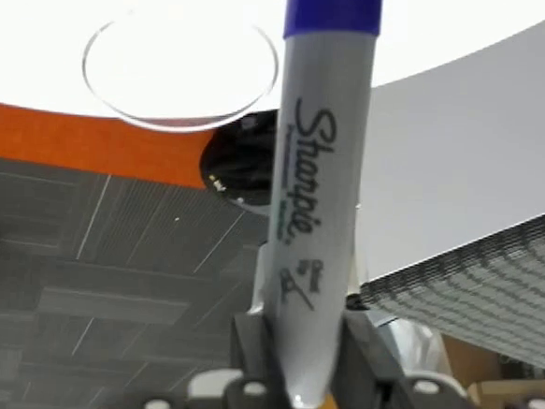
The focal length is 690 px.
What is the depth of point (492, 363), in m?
2.173
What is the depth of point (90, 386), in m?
4.265
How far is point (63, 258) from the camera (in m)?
2.532
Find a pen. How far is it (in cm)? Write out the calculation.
Location: (322, 179)
Opposite edges: (273, 170), (360, 178)
Size in pixels = √((360 - 273)² + (178 - 170)²) = 87 px
Actual size ≈ 1.9 cm
Distance from the camera = focal length × actual size / size in pixels = 690 × 1.9 / 87 = 15.1 cm
